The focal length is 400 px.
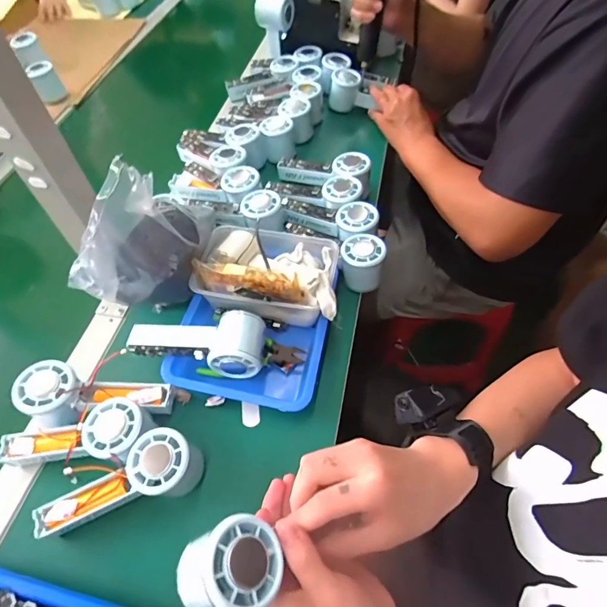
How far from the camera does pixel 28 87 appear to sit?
13.41 inches

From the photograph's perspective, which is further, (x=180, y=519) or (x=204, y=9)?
(x=204, y=9)

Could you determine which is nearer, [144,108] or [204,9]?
[204,9]

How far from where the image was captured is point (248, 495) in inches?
16.49

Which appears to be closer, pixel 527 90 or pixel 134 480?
pixel 134 480

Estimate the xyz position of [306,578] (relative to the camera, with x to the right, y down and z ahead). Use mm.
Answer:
(2, 187, 274)

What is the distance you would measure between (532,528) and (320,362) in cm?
24.6

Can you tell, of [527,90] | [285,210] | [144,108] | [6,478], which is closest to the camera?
[6,478]

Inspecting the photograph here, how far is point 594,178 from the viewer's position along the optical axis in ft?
1.90

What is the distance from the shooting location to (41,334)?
802 mm

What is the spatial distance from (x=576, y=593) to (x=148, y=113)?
192.7cm

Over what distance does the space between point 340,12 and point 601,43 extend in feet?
1.83

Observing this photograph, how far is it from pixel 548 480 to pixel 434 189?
0.45 meters

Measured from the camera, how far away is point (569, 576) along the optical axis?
0.30 m

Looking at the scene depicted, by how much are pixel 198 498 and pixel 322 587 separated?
0.18m

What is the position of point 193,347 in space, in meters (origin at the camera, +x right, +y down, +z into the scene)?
(-0.121, 0.048, 0.443)

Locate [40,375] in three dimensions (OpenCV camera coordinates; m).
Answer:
(-0.273, 0.075, 0.419)

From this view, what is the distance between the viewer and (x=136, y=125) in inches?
67.67

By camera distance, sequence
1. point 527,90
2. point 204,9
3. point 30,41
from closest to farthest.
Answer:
point 527,90, point 30,41, point 204,9

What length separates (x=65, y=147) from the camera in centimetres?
38.8

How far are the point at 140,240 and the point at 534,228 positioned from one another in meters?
0.48

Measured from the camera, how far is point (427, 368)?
1.15 meters

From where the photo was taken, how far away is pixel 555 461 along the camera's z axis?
317 millimetres
